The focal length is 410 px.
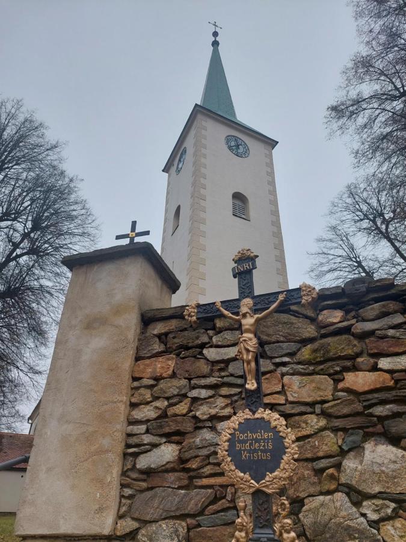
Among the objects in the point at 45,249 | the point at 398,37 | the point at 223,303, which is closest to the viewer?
the point at 223,303

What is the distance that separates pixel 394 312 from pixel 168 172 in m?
16.6

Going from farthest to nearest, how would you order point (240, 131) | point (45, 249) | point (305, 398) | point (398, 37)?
point (240, 131)
point (45, 249)
point (398, 37)
point (305, 398)

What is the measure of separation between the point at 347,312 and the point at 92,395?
2670 millimetres

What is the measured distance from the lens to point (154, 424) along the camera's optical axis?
155 inches

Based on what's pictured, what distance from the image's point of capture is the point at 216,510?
3.44 m

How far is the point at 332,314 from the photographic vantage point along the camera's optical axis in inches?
159

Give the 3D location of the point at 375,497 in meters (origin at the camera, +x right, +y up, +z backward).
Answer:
(1.33, -1.75, -3.16)

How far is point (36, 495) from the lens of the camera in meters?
3.77

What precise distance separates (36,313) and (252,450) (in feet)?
20.9

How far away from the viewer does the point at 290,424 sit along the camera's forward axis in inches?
142

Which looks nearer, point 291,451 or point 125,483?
point 291,451

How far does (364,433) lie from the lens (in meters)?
3.42

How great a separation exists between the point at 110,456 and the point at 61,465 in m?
0.48

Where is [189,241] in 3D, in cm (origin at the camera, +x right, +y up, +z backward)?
(-41, 91, -1272)

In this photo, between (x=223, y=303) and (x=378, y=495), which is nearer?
(x=378, y=495)

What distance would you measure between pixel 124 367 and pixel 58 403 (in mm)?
752

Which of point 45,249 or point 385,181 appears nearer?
point 385,181

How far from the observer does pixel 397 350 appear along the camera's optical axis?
364 cm

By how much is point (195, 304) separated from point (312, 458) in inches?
73.1

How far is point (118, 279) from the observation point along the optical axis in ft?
15.6

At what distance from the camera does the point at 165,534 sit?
11.2 feet

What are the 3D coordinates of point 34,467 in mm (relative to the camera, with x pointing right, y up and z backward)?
(-1599, -1865, -3893)
